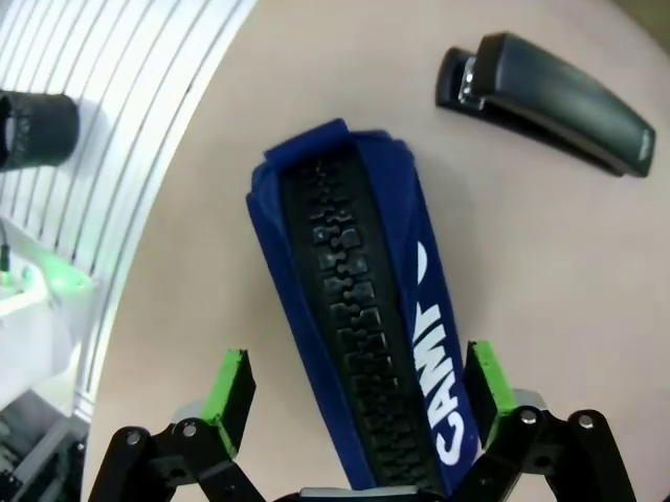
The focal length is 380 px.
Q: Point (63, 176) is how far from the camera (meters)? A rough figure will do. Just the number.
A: 0.33
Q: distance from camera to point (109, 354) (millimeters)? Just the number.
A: 221
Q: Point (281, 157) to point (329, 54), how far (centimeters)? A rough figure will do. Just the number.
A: 8
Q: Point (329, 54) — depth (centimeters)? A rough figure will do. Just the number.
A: 17
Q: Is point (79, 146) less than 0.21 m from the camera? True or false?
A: False
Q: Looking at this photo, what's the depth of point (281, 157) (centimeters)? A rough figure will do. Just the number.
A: 12
